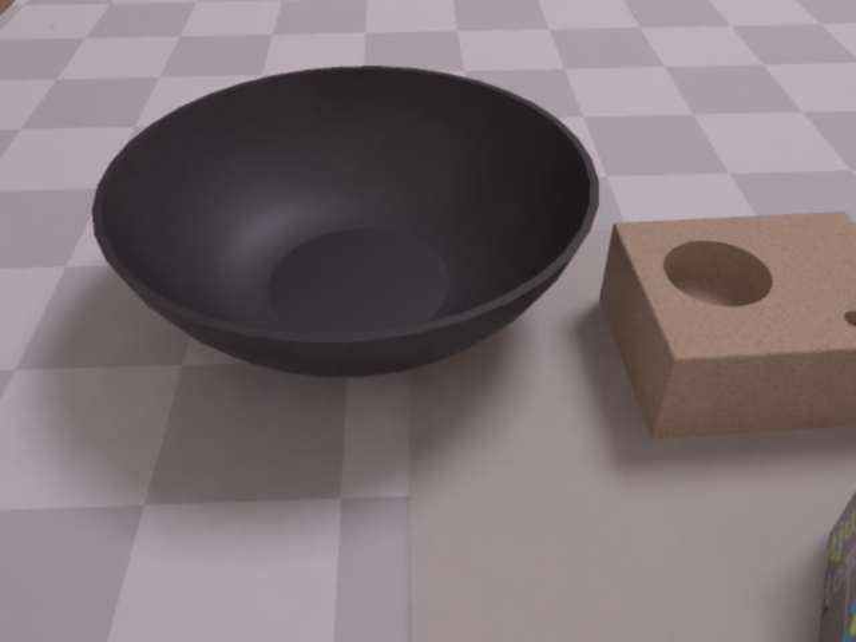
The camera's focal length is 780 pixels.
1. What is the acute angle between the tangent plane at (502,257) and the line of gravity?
~52°
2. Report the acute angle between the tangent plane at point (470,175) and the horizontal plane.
~48°
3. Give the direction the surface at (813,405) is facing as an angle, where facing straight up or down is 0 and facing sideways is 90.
~90°
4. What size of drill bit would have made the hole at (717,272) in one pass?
~35 mm
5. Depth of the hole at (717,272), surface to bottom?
~17 mm
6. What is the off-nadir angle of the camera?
~48°
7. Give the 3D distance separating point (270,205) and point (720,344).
~190 mm
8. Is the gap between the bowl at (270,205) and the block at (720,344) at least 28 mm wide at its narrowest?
no
